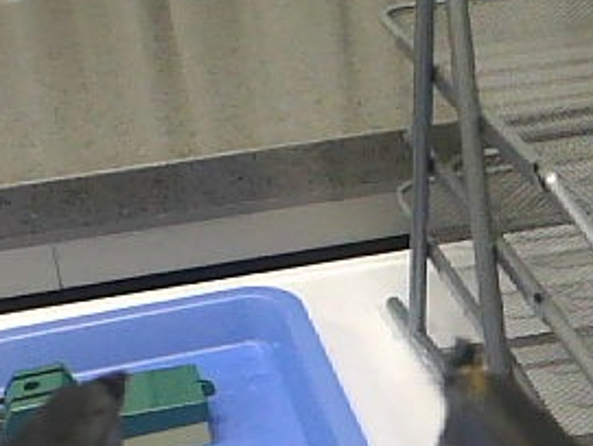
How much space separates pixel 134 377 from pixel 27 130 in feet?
0.987

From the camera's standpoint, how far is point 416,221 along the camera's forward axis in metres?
0.604

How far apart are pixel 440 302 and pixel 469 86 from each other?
0.246 metres

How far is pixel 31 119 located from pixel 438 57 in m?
0.402

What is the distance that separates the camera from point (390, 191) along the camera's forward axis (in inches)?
30.37

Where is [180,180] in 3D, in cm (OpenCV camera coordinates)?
(-8.0, -2.9, 73.6)

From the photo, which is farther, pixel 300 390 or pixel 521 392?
pixel 300 390

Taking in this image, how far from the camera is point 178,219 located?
751 mm

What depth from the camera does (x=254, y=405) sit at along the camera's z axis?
2.015ft

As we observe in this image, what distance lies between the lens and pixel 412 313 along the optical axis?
64.7 centimetres

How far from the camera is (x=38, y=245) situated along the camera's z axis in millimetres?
742

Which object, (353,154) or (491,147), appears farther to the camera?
(353,154)

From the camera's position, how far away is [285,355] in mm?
636

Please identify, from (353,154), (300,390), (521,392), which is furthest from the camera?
(353,154)

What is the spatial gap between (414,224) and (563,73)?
5.04 inches

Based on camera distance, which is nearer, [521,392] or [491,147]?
[521,392]

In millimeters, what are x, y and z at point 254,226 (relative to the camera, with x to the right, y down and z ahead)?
(-30, 2, 766)

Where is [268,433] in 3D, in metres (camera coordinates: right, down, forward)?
(-0.016, 0.115, 0.589)

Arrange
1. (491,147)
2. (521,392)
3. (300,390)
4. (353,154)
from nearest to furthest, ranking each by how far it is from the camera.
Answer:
(521,392), (491,147), (300,390), (353,154)

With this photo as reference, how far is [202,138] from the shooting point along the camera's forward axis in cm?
77.0

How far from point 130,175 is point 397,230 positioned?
20.0 centimetres

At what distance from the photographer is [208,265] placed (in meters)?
0.775

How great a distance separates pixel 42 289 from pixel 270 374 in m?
0.208
